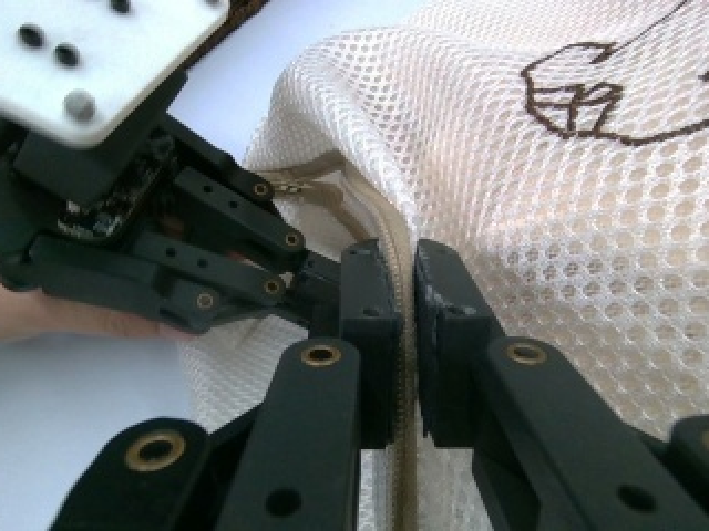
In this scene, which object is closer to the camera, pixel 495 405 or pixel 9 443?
pixel 495 405

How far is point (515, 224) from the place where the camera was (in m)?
0.15

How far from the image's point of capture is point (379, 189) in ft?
0.45

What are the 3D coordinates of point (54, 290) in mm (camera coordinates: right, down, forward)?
(-91, 8, 148)

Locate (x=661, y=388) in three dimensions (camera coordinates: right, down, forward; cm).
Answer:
(6.4, 2.6, 9.8)

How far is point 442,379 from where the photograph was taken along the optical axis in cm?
7.8

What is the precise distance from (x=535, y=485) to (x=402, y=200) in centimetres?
8.6

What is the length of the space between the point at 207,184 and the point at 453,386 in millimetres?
124

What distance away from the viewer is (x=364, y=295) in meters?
0.08

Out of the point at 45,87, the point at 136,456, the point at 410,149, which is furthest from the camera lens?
the point at 410,149

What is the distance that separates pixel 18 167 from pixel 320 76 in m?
0.10

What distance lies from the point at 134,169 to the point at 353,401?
0.12 m

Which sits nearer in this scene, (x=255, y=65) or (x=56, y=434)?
(x=56, y=434)

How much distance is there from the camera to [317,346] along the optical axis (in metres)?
0.07

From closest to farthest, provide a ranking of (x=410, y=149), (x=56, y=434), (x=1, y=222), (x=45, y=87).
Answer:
(x=45, y=87)
(x=1, y=222)
(x=410, y=149)
(x=56, y=434)

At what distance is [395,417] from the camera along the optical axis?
0.09 metres

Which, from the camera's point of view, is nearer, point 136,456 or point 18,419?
point 136,456

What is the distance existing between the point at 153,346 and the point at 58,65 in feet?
0.52

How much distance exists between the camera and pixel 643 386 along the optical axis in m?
0.10

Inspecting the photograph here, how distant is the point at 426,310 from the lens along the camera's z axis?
0.279 feet

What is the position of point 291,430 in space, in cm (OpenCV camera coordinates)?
(-0.7, 1.9, 5.7)

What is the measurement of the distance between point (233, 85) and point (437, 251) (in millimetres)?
242

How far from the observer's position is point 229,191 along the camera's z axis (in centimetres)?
17.4
